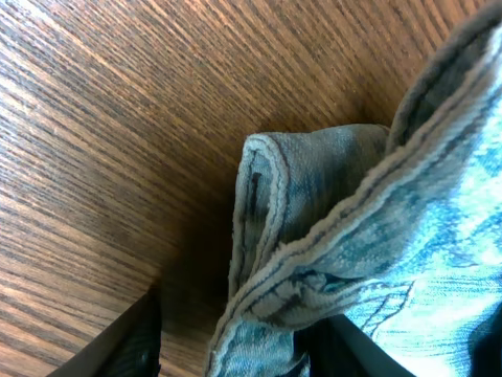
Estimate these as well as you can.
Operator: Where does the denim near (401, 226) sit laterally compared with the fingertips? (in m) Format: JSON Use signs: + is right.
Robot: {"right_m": 0.034}
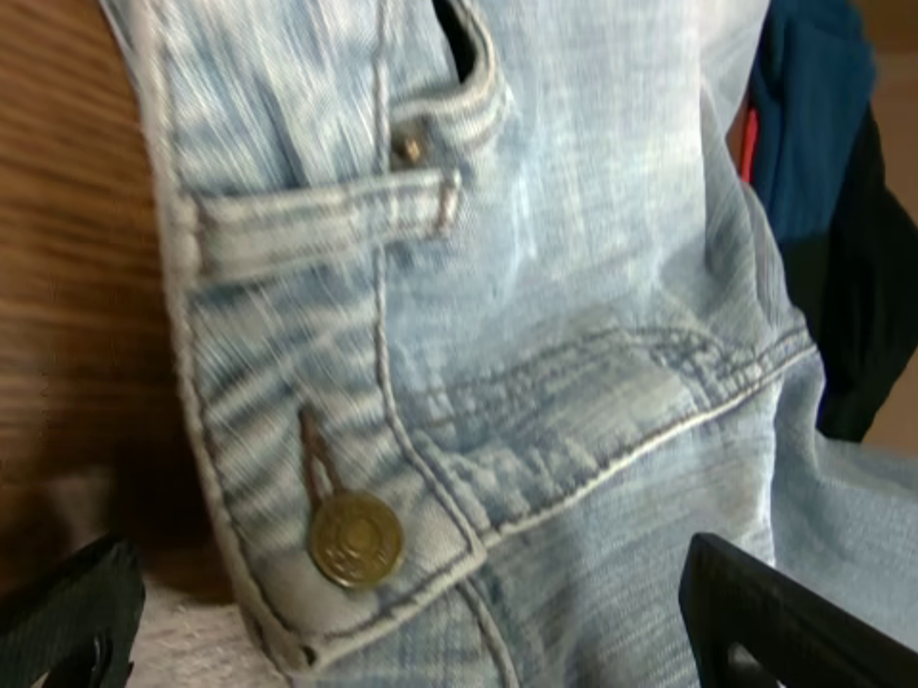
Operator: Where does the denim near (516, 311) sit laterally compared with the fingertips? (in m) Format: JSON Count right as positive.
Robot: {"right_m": 0.026}
